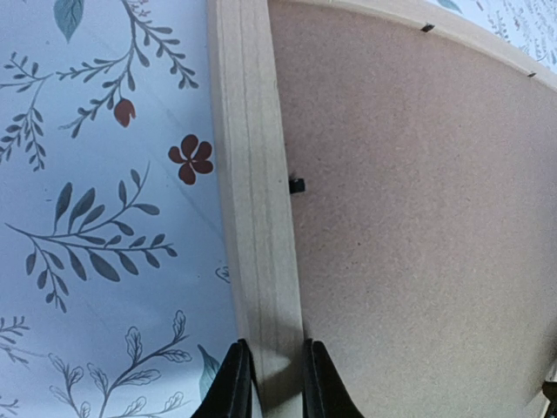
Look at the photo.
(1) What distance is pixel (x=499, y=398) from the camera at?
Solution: 15.4 cm
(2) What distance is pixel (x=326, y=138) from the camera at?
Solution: 11.0 cm
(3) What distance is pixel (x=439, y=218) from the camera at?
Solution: 12.5 cm
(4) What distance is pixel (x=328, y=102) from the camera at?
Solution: 11.0 cm
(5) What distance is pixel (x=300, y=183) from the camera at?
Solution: 10.6 cm
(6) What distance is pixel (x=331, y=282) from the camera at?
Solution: 10.8 cm
